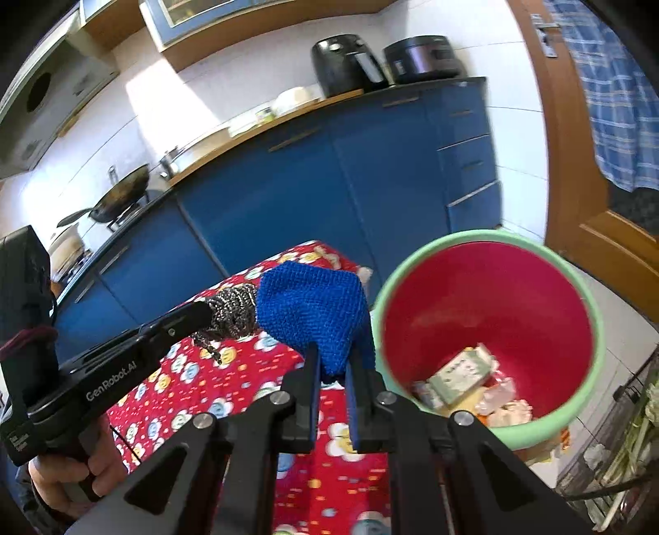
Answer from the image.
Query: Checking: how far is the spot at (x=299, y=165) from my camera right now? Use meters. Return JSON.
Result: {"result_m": 0.658}
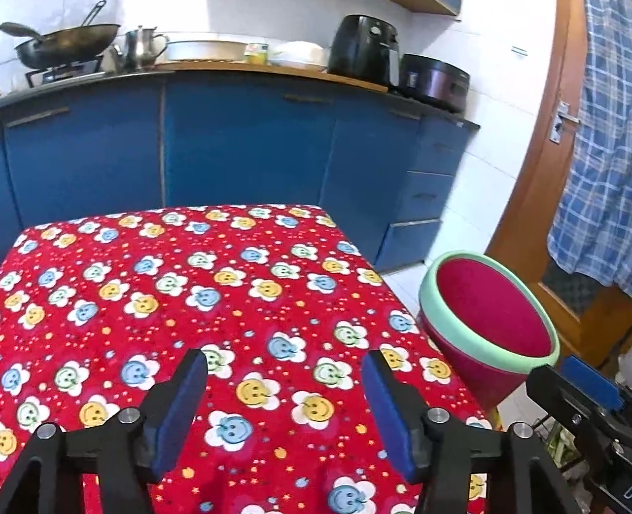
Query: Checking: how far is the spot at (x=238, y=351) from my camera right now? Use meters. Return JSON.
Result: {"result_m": 0.277}
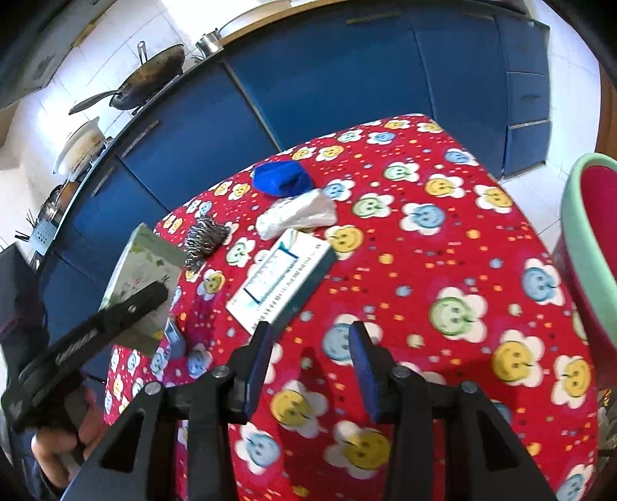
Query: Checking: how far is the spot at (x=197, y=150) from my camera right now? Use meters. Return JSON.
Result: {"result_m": 0.504}
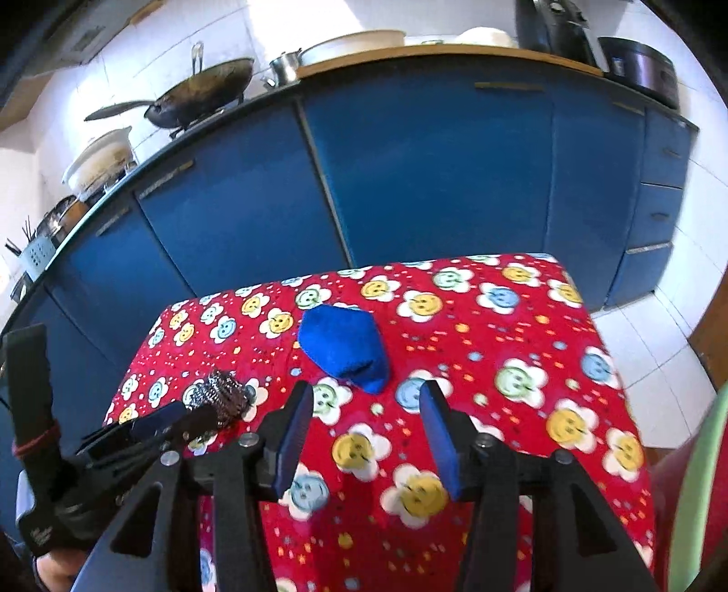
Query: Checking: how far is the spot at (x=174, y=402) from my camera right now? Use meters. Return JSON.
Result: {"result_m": 0.184}
